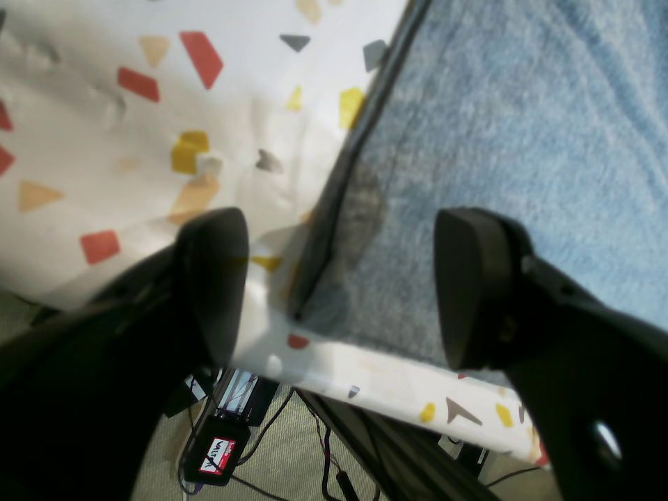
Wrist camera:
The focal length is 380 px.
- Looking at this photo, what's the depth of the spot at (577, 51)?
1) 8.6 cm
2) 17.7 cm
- 2)
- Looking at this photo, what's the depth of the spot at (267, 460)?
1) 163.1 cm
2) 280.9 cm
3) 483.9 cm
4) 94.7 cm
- 4)
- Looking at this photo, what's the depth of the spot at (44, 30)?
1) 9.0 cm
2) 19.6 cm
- 1)
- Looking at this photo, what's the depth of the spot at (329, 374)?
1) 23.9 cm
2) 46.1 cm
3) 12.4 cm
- 3)
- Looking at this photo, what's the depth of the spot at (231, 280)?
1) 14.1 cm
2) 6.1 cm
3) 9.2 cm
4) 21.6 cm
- 3)
